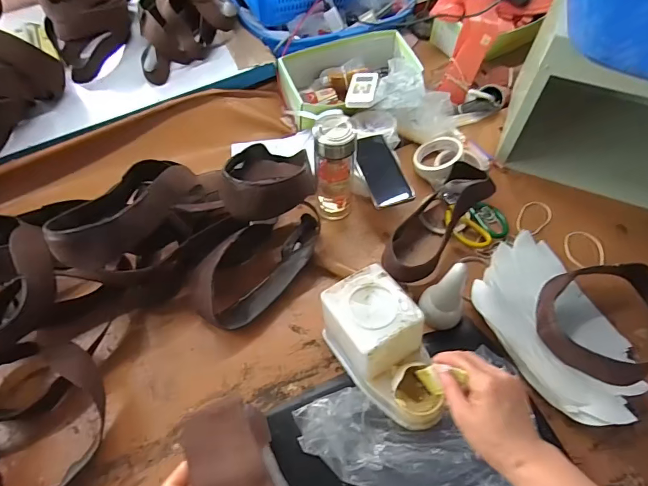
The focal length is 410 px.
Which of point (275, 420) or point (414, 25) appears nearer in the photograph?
point (275, 420)

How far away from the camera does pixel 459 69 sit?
0.927 m

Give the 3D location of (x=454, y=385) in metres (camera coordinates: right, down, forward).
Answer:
(0.141, 0.154, 0.448)

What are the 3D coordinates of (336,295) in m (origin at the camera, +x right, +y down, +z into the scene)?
(0.018, 0.072, 0.568)

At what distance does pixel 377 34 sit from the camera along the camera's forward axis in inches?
37.52

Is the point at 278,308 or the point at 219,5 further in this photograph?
the point at 219,5

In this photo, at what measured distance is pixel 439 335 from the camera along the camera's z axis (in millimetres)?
699

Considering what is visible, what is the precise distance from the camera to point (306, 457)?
0.557 metres

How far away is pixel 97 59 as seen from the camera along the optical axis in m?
0.866

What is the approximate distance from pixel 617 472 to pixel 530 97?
571 millimetres

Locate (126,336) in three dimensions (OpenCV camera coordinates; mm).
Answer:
(-317, 150, 666)

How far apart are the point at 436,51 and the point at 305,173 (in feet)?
1.920

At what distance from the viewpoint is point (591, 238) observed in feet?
2.408

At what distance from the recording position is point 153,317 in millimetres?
688

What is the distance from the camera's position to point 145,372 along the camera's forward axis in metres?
0.631

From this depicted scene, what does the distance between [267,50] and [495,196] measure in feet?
1.896

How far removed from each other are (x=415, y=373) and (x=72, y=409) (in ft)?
1.645

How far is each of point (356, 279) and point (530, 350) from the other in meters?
0.283

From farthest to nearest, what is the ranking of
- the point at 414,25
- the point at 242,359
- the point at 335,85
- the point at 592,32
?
the point at 414,25, the point at 335,85, the point at 242,359, the point at 592,32

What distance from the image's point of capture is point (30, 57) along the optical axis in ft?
2.560

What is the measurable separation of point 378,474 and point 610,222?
2.004 feet

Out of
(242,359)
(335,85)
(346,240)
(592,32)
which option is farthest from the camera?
(335,85)

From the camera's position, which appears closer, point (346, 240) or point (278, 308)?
point (278, 308)
